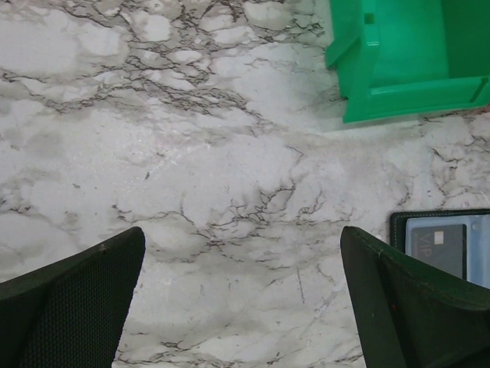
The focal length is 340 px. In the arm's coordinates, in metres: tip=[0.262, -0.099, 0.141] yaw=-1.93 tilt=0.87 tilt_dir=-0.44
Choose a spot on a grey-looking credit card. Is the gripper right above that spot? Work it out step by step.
Grey-looking credit card: at (438, 241)
Where the gripper would land: (232, 211)
Gap right in the picture ≈ 0.178 m
Gap up in the picture ≈ -0.027 m
Picture right, in the arm's axes = (cos(yaw), sin(yaw)) = (cos(-1.93), sin(-1.93)) = (-0.352, -0.936)
Picture up, in the arm's axes = (-sin(yaw), cos(yaw)) = (0.936, -0.352)
Move = gap right · picture right + gap up · picture up = 0.178 · (-0.352, -0.936) + (-0.027) · (0.936, -0.352) = (-0.088, -0.157) m
New position = tip + move = (0.262, -0.099) + (-0.088, -0.157) = (0.174, -0.256) m
Distance to move = √((-0.088)² + (-0.157)²) = 0.180 m
Lined up (within 0.02 m)? 0.180 ≥ 0.02, so no
